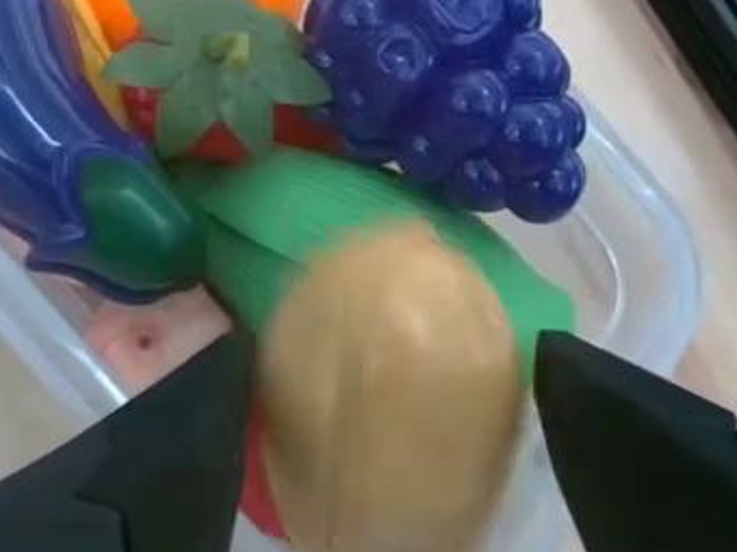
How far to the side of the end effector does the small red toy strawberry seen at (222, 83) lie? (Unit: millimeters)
29 mm to the left
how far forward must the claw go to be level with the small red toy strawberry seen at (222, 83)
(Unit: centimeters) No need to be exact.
Roughly 3 cm
